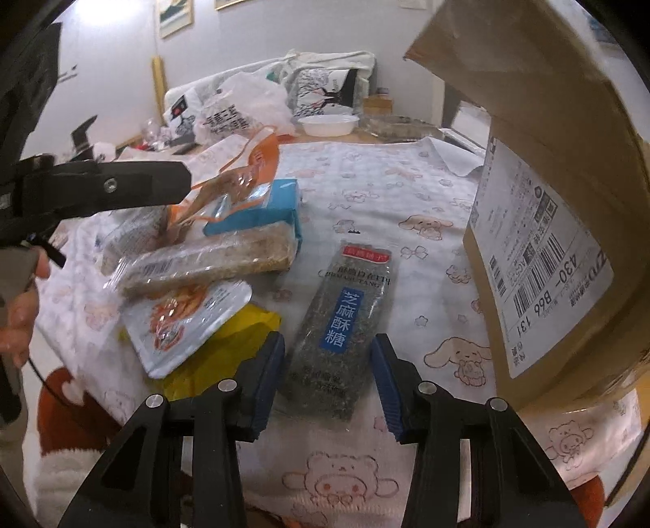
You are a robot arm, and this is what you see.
<question>Give me the depth of the spot at pixel (434,169). Report lengths in meters.</question>
<answer>~0.331 m.</answer>
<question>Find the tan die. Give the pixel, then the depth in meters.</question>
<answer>I'd need a view that shows the tan die, and this one doesn't.</answer>
<question>Compute the depth of the spot at pixel (404,308) in camera coordinates. Report lengths in meters.</question>
<answer>~0.148 m.</answer>
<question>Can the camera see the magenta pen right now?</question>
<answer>No.</answer>
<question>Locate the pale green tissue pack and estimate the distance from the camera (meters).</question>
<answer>I don't see a pale green tissue pack.</answer>
